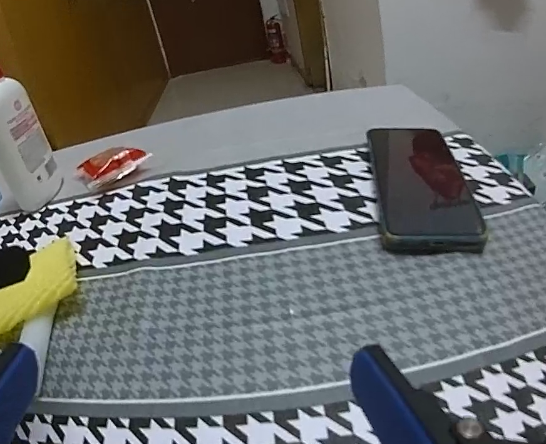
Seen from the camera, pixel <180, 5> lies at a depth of 321 cm.
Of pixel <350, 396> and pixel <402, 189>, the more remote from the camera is pixel <402, 189>.
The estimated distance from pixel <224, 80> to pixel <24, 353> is 341 cm.
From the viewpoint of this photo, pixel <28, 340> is 20 cm away.
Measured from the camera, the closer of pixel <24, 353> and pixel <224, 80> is pixel <24, 353>.
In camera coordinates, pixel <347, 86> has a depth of 174 cm.
